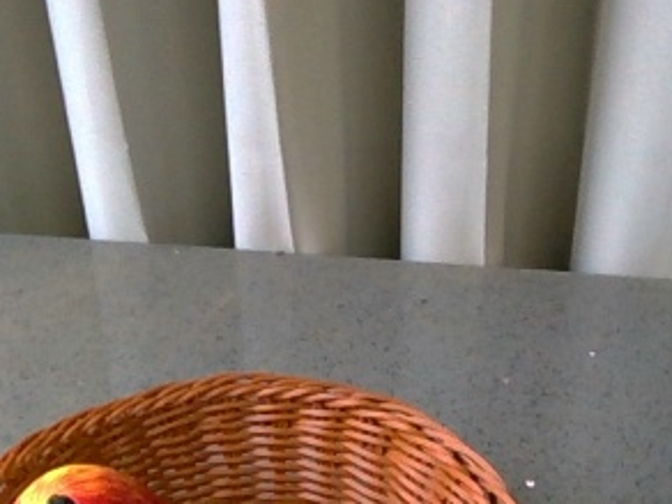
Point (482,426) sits 511 mm from the camera.
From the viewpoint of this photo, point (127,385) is 562 mm away.
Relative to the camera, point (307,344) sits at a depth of 597 mm.
